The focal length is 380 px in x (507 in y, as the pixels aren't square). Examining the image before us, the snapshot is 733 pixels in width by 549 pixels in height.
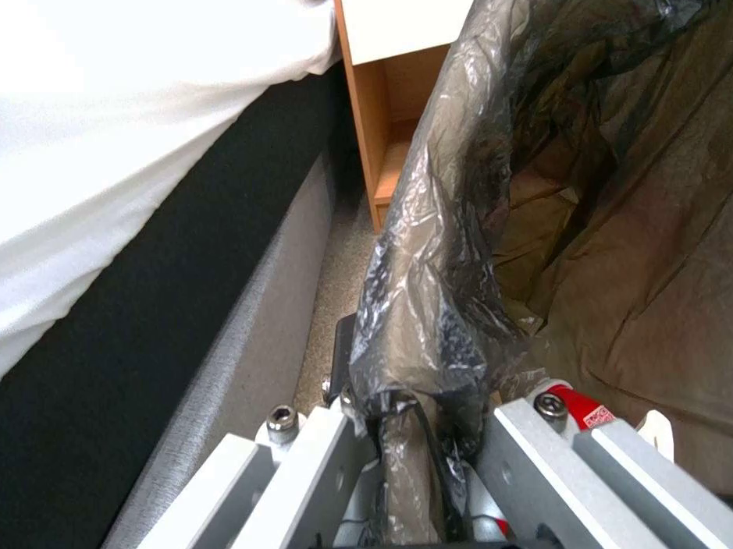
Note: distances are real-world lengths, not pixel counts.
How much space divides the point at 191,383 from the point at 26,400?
0.132 metres

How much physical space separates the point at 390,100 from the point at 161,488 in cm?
82.3

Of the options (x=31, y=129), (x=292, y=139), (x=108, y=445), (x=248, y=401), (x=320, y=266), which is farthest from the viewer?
(x=320, y=266)

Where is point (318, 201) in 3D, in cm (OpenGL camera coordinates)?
(-8.9, 10.0, -69.2)

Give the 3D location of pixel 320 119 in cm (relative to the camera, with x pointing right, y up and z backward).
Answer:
(-7.7, 19.3, -62.7)

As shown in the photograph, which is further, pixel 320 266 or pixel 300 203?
pixel 320 266

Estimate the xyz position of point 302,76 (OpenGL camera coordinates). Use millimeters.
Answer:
(-92, 213, -539)

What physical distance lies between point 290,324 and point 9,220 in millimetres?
337

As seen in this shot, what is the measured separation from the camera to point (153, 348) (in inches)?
11.53

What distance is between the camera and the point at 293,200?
0.546 meters

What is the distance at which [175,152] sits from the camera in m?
0.302

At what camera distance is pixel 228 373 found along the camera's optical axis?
0.351 m

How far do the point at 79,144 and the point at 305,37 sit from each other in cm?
34.6

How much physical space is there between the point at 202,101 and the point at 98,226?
133 millimetres

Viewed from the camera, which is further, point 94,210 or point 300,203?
point 300,203

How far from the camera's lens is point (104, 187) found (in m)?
0.245

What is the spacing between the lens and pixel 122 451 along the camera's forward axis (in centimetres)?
26.5

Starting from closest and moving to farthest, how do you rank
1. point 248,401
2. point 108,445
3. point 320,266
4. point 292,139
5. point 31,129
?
point 31,129, point 108,445, point 248,401, point 292,139, point 320,266

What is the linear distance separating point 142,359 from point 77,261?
7.9 cm

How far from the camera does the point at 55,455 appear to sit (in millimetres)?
225

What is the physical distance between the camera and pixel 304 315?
1.909 ft

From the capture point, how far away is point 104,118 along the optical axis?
24.7cm

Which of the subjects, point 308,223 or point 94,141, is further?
point 308,223
